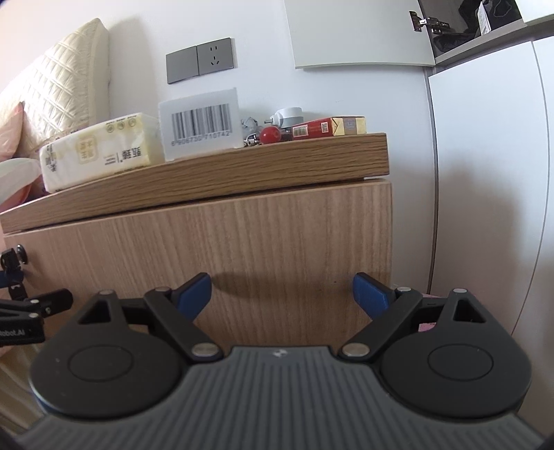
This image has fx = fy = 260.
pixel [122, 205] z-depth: 6 inches.
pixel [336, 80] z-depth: 20 inches.
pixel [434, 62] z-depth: 18 inches.
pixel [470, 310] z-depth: 3 inches.
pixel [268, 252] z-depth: 6 inches.
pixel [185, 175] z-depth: 6 inches.
